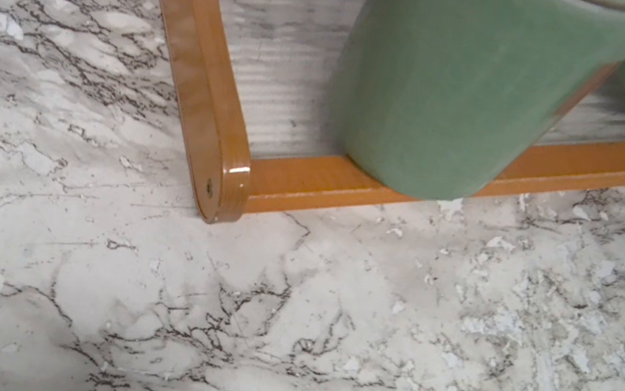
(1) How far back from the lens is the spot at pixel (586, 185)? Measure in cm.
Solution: 26.8
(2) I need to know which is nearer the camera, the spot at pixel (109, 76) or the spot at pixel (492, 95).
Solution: spot at pixel (492, 95)
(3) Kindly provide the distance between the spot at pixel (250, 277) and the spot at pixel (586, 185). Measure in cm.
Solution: 16.1
